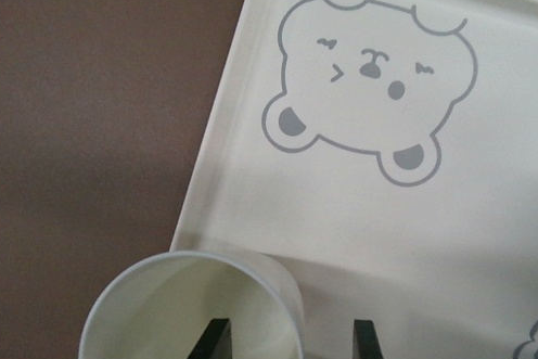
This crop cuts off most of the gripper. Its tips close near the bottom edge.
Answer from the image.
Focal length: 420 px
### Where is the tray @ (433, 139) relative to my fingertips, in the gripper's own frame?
Right 2.7 in, up 3.4 in and forward 2.2 in

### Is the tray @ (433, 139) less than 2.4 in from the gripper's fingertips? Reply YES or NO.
NO

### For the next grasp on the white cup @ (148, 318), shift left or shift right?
Left

